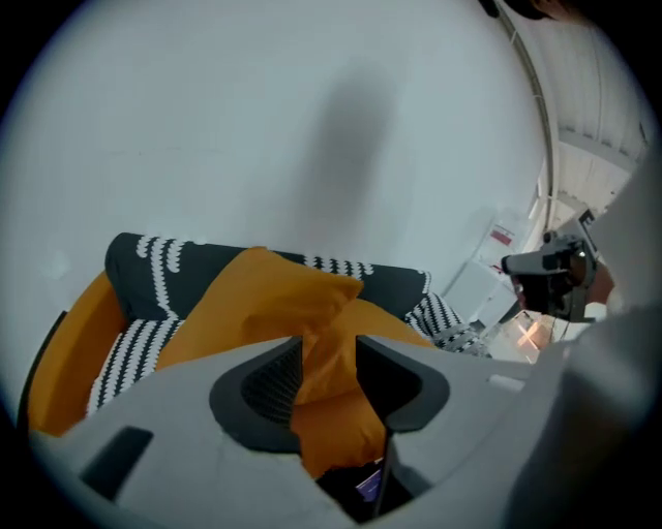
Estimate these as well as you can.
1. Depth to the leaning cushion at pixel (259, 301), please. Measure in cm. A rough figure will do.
21 cm
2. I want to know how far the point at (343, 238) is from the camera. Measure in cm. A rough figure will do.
61 cm
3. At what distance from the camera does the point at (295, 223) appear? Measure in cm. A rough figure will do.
52 cm
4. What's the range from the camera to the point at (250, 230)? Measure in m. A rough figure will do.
0.48 m
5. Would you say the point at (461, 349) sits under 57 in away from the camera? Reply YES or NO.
YES
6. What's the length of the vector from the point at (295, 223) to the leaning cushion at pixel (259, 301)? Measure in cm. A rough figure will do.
36 cm
